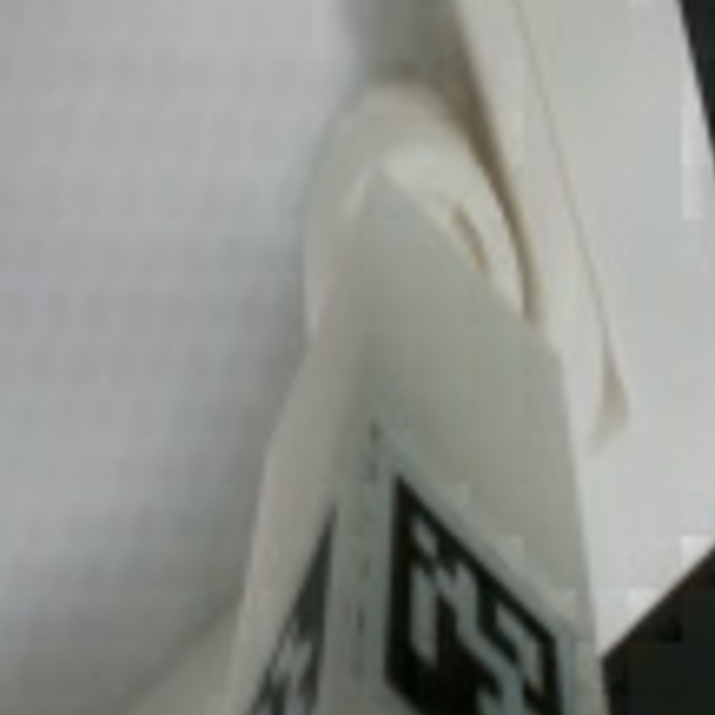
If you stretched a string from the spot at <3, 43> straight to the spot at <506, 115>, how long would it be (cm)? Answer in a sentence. Going straight from the spot at <3, 43> to the spot at <506, 115> covers 8.1 centimeters.
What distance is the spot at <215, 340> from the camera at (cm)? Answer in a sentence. The spot at <215, 340> lies at roughly 18.4 centimeters from the camera.
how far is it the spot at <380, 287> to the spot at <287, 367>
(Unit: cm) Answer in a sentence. From the spot at <380, 287> to the spot at <287, 367> it is 6.7 centimeters.
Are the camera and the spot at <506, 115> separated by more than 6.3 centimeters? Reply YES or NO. YES
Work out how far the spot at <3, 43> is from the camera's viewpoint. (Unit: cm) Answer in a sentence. The spot at <3, 43> appears at a camera distance of 17.2 centimeters.
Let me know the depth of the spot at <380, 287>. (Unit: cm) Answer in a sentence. The estimated depth of the spot at <380, 287> from the camera is 12.2 centimeters.
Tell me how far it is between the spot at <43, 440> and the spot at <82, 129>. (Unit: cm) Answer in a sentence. The spot at <43, 440> and the spot at <82, 129> are 3.3 centimeters apart.
